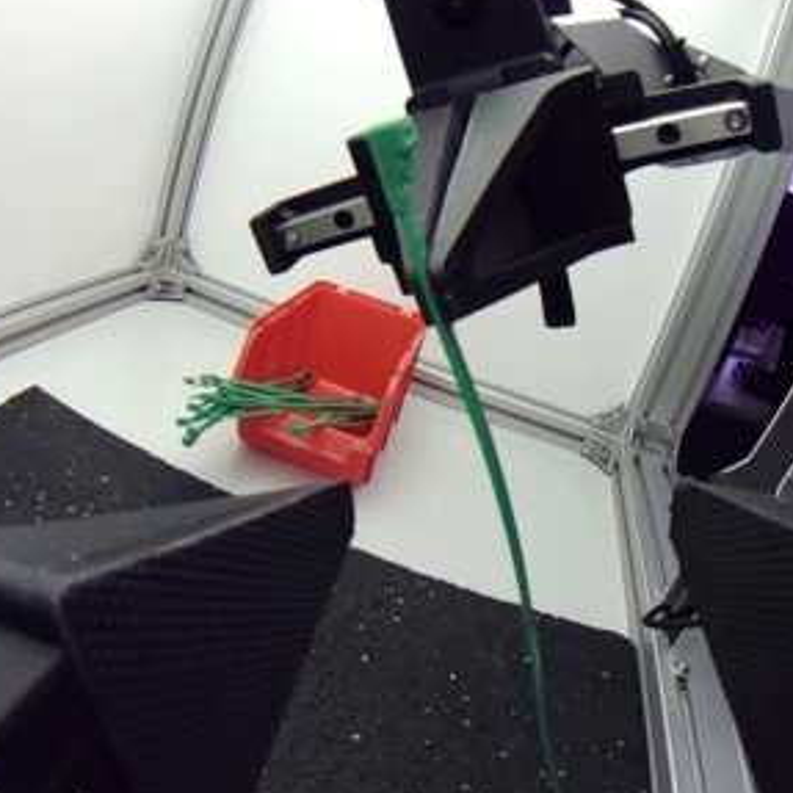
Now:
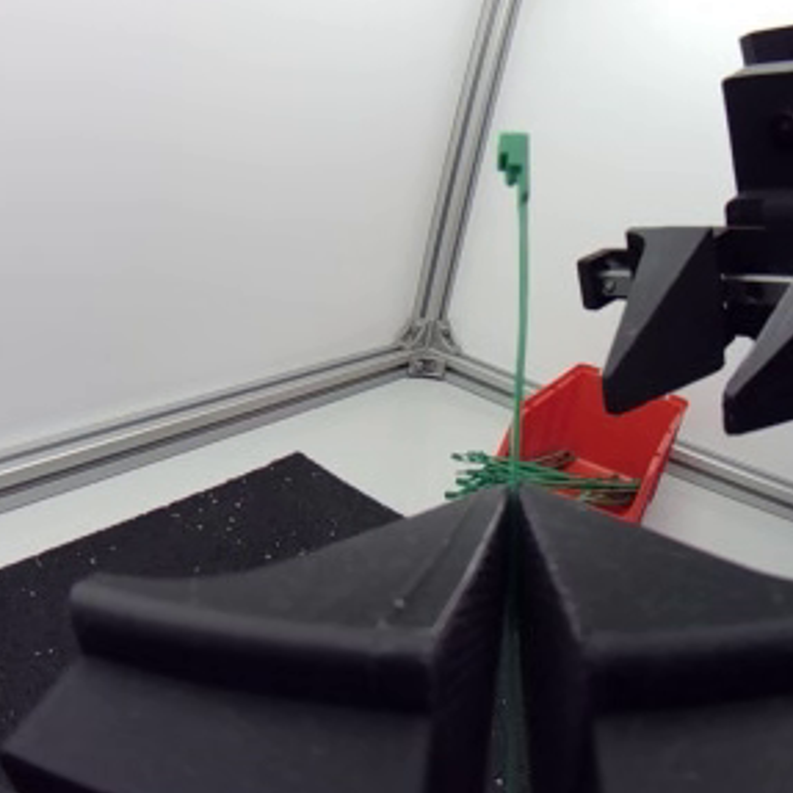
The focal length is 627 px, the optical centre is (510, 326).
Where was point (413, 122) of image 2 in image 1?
[161, 28]
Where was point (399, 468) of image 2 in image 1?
[138, 398]
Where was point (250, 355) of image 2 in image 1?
out of view
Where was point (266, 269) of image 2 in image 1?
[1, 187]
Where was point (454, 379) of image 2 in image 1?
[194, 302]
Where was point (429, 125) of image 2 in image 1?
[178, 31]
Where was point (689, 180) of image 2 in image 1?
hidden
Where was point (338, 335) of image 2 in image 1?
[75, 258]
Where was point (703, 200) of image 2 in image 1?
hidden
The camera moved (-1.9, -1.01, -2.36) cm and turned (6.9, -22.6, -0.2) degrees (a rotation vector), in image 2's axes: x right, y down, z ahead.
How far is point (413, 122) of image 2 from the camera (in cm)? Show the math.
Match in image 1: (161, 28)
Lens distortion: too large to triangulate
Depth by eye: about 81.4 cm
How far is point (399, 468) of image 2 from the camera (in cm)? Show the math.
Match in image 1: (138, 398)
Lens distortion: too large to triangulate
Depth by eye: about 66.9 cm
